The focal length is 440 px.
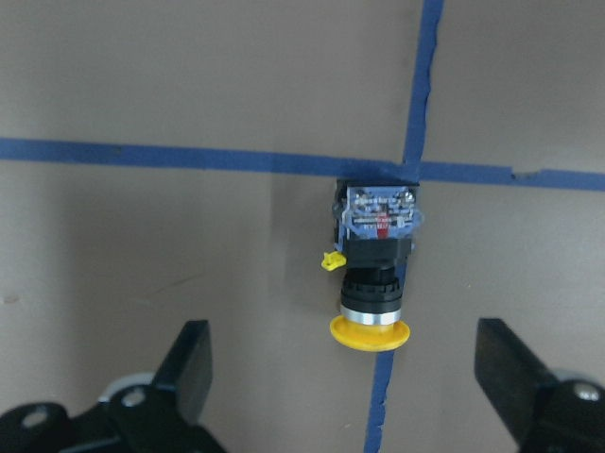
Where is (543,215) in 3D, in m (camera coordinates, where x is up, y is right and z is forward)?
(0.005, 0.126, 0.239)

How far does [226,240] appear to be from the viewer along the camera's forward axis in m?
0.22

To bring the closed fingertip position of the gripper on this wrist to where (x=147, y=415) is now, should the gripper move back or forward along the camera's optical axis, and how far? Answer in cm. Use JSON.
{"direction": "back", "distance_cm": 6.5}

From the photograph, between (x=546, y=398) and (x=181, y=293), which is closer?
(x=546, y=398)

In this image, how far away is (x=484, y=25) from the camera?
8.30 inches

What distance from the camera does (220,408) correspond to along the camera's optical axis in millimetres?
241

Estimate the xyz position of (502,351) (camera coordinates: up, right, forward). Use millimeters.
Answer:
(-36, 54, 124)

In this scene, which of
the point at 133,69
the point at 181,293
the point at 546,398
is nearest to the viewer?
the point at 546,398

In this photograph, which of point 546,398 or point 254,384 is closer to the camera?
point 546,398

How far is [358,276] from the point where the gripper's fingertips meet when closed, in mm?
52

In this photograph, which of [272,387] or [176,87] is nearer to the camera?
[176,87]

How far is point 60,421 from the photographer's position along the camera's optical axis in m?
0.10

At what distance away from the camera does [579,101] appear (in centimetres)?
22.6

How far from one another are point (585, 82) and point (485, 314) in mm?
132

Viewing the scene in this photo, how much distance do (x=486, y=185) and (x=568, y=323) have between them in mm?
101

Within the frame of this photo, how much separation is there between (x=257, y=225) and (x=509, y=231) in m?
0.14

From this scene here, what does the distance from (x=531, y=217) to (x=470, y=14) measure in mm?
109

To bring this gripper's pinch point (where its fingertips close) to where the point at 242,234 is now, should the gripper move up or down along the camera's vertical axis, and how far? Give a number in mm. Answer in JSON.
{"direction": "up", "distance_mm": 34}

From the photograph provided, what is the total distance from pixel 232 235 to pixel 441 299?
119 millimetres

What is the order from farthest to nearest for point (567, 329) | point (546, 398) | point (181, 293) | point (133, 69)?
1. point (567, 329)
2. point (181, 293)
3. point (133, 69)
4. point (546, 398)

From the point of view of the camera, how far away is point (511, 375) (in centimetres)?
11.8

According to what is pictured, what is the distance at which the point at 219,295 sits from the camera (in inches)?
8.89

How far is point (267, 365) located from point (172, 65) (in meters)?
0.16

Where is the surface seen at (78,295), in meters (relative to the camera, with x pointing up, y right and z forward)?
(-0.035, -0.113, 0.216)

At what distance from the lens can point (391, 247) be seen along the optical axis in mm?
201

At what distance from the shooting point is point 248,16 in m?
0.20

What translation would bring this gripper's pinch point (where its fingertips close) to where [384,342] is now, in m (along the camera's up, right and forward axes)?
(-0.016, 0.023, 0.046)
